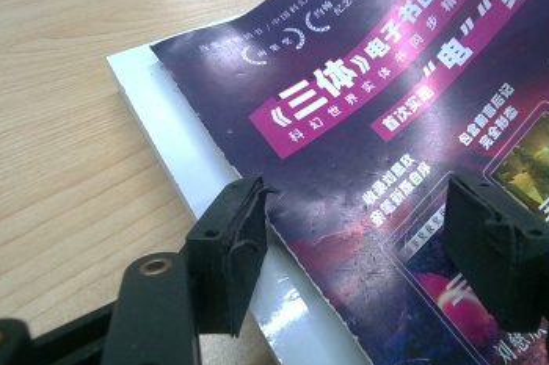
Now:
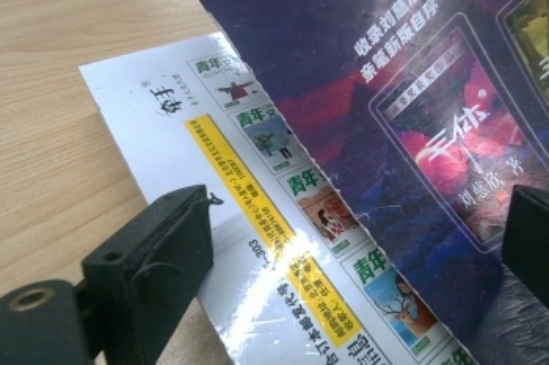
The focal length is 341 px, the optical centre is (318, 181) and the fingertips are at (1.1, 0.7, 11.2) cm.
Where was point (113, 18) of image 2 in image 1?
[131, 7]
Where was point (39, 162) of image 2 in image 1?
[69, 135]
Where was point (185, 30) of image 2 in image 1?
[199, 17]
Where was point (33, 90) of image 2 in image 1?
[60, 72]
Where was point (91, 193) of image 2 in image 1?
[115, 162]
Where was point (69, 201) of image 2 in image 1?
[95, 168]
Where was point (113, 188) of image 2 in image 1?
[134, 158]
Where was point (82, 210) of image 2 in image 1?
[107, 177]
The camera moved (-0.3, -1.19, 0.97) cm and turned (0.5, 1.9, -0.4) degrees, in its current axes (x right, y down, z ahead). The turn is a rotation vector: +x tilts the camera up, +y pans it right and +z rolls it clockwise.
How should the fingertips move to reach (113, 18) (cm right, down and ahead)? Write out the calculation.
Match in image 1: (131, 7)
Lens distortion: small
Without the rotation = (131, 7) rotated by (-0.5, -1.9, 0.4) degrees = (118, 6)
Shift in y = 6 - 18 = -12 px
Pixels from centre = 6 - 181 = -175 px
Depth = (focal length * move down - pixels from centre * move ahead) / shift = (341 * (-1.19) - (-175) * 0.97) / (-12) = (-405.79 - (-169.75)) / (-12) = -236.04 / (-12) = 19.7 cm
Right of the camera: about -12.0 cm
Down from the camera: about -9.6 cm
From the fingertips = (right, down, depth) - fingertips = (-12.0, -9.6, 19.7) - (1.1, 0.7, 11.2) = (-13.1, -10.3, 8.5) cm
Between the fingers? no
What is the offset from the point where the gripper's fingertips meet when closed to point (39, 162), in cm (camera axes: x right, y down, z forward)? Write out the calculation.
Match in image 1: (69, 135)
Lens distortion: small
Without the rotation = (69, 135) rotated by (-0.5, -1.9, 0.4) degrees = (52, 135)
Shift in y = 135 - 162 = -27 px
Pixels from centre = 135 - 181 = -46 px
Depth = (focal length * move down - pixels from centre * move ahead) / shift = (341 * (-1.19) - (-46) * 0.97) / (-27) = (-405.79 - (-44.62)) / (-27) = -361.17 / (-27) = 13.4 cm
Right of the camera = (x - centre x) * depth / focal length = (39 - 318) * 13.4 / 341 = -11.0 cm
Down from the camera = (y - centre y) * depth / focal length = (162 - 181) * 13.4 / 341 = -0.7 cm
From the fingertips = (right, down, depth) - fingertips = (-11.0, -0.7, 13.4) - (1.1, 0.7, 11.2) = (-12.1, -1.4, 2.2) cm
Between the fingers? no
